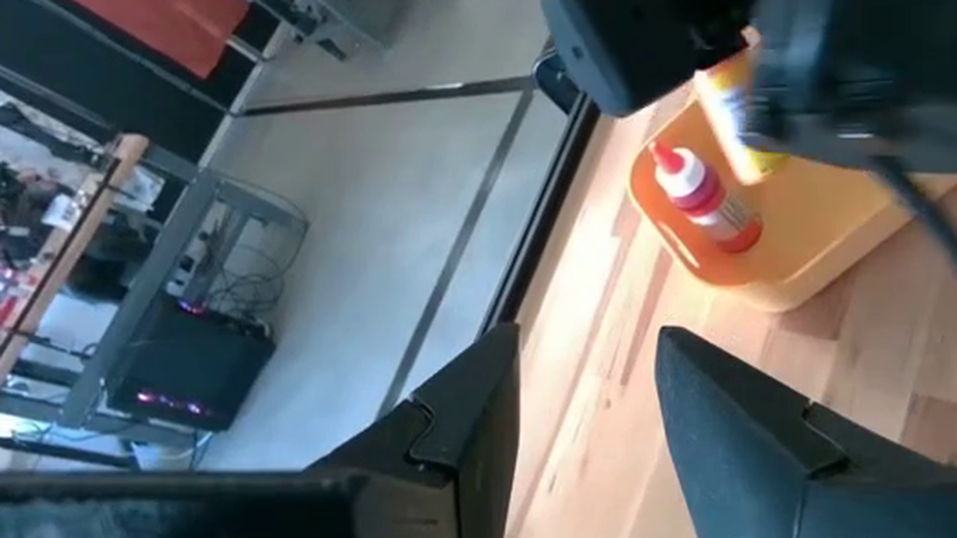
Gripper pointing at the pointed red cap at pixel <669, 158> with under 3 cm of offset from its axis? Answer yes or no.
No
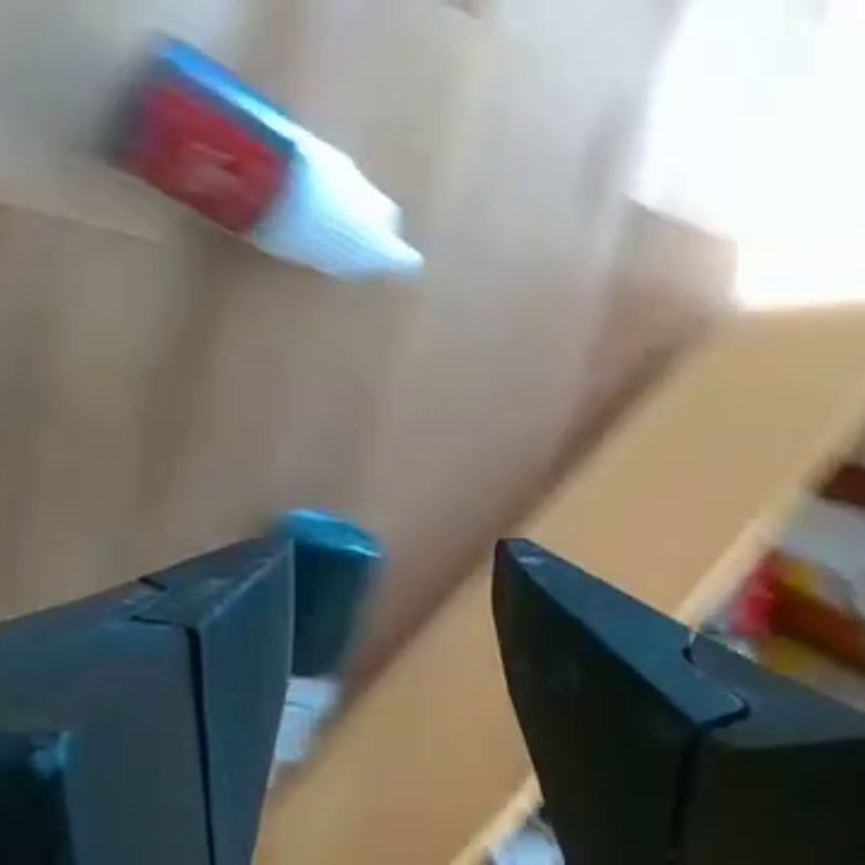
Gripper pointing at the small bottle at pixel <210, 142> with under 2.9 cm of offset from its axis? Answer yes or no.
No
